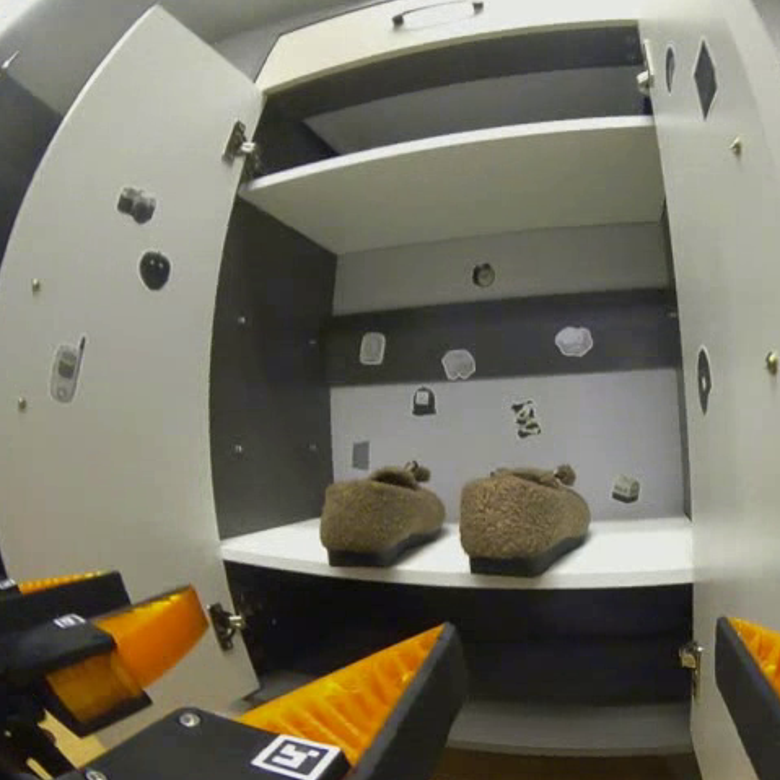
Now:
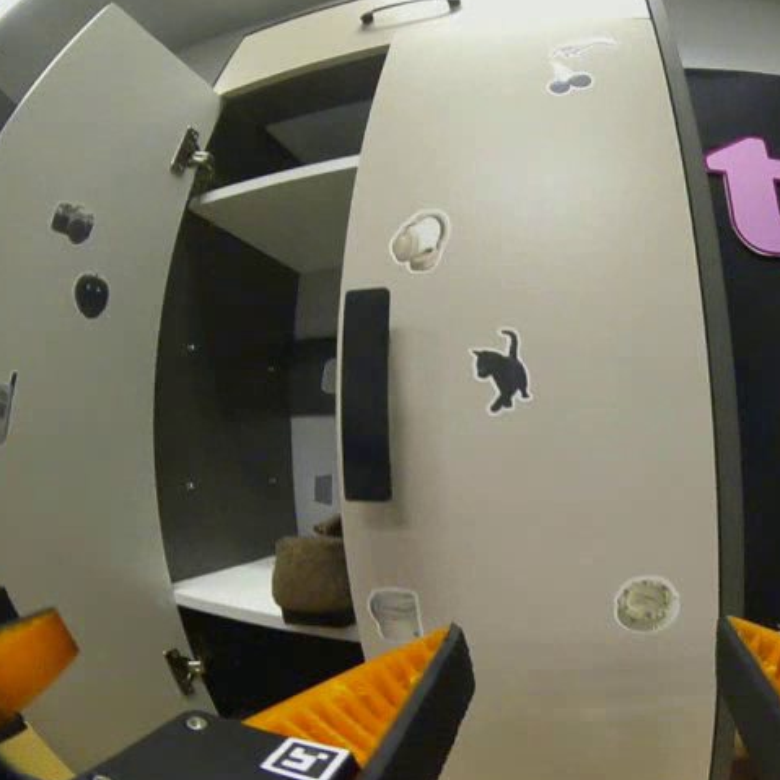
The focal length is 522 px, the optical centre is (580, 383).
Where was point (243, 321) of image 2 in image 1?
[282, 304]
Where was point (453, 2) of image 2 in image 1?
[477, 5]
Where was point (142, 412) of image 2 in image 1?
[189, 386]
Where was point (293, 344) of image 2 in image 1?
[332, 319]
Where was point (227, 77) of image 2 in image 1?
[266, 74]
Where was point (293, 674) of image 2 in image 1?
[326, 644]
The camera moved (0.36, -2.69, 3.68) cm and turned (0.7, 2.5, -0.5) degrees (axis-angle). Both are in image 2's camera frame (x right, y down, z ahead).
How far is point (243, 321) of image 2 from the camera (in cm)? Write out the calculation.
Same point in image 1: (282, 304)
Lens distortion: too large to triangulate
Estimated depth ≈ 56.6 cm
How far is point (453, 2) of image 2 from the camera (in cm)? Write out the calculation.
Same point in image 1: (477, 5)
Lens distortion: too large to triangulate
Estimated depth ≈ 41.8 cm
